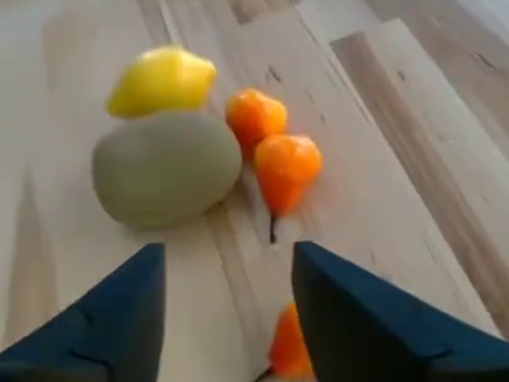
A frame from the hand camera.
**Question:** I'm teleoperating. How do I nudge the gripper in its own frame to get to the lone small orange fruit @ <289, 341>?
**Answer:** right 2.7 centimeters; down 7.0 centimeters; forward 5.7 centimeters

